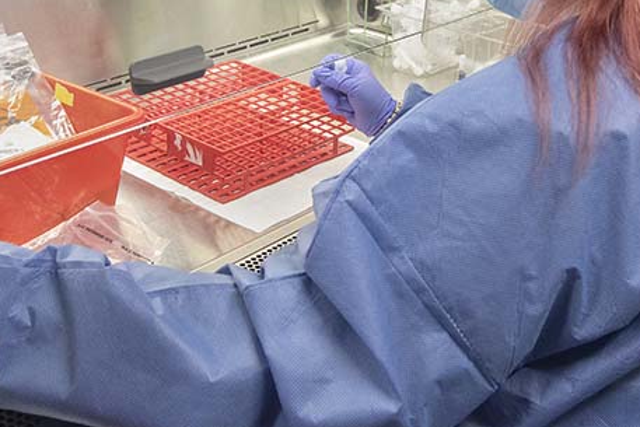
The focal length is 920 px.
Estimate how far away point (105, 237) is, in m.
1.091
